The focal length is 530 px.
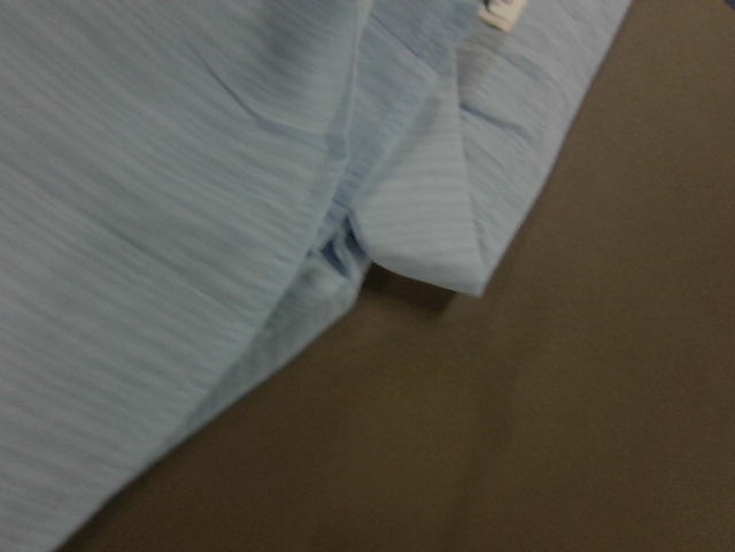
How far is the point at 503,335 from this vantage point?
0.192 metres

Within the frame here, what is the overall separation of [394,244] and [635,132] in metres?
0.127

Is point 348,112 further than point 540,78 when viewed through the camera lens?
No

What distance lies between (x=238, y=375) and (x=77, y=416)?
4.4cm

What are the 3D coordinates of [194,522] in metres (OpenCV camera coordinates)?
(-0.051, 0.072, 0.154)

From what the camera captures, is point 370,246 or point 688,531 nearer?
point 370,246

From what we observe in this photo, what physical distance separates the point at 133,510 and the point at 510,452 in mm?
122

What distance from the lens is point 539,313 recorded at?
19.7cm

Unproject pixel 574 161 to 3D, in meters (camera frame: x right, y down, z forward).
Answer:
(0.081, -0.044, 0.209)

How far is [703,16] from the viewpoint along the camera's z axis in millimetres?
240

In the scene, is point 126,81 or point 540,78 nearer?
point 126,81

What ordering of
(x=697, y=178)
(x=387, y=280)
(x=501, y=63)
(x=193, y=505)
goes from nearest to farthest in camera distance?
(x=193, y=505)
(x=387, y=280)
(x=501, y=63)
(x=697, y=178)

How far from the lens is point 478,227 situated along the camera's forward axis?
0.613ft

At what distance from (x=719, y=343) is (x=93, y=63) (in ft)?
0.838

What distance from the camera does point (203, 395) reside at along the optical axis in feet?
0.511

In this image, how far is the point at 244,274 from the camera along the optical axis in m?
0.159

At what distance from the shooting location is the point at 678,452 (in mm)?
211

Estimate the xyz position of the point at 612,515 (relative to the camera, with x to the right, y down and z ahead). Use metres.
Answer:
(0.091, 0.090, 0.198)

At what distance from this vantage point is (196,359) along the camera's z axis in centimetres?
15.5

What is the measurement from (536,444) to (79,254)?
16.2 centimetres

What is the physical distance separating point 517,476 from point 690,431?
8.2 cm

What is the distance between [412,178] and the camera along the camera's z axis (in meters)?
0.176

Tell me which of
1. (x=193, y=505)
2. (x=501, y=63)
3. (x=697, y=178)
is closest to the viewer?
(x=193, y=505)
